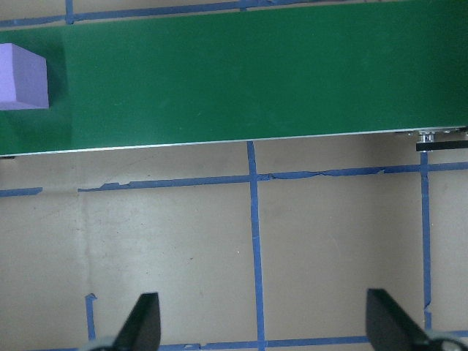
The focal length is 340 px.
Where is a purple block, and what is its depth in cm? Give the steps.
Pixel: (23, 69)
Edges: (24, 49), (24, 108)
Size in pixels = 108 - 49 = 59 px
True size ~ 6.6 cm
Distance = focal length * true size / size in pixels = 340 * 6.6 / 59 = 38.0 cm
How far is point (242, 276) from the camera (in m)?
0.488
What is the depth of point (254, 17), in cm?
39.7
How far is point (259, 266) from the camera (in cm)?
48.6
